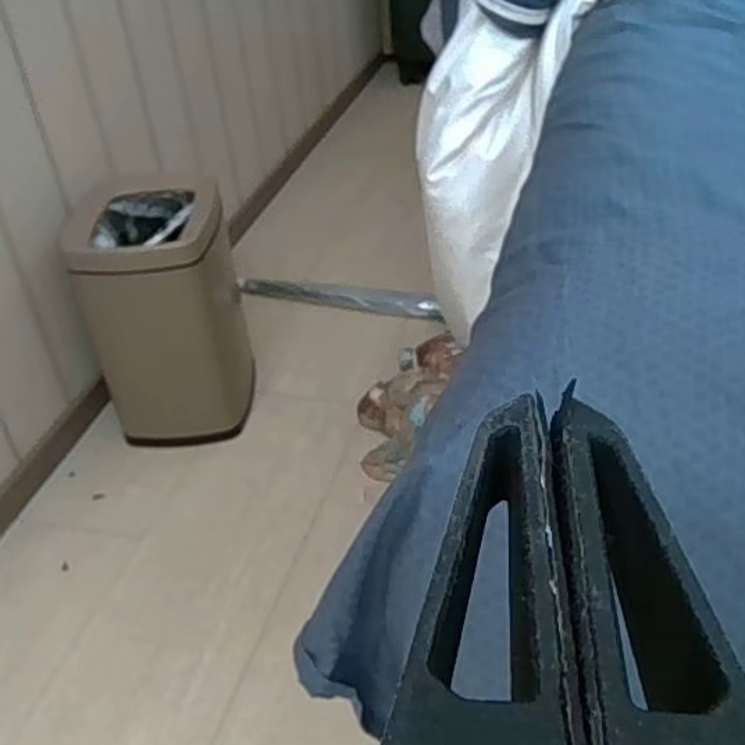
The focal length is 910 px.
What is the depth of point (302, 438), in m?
1.05
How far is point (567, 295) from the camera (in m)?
0.37
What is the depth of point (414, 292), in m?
1.29
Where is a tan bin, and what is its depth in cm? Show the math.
Position in the image: (160, 313)
Endpoints: (132, 180), (185, 443)
Size in the image = sqrt((185 - 132)**2 + (443 - 180)**2) = 268 px
Physical size ~ 30.7 cm
Distance = focal length * physical size / size in the image = 910 * 30.7 / 268 = 104.2 cm
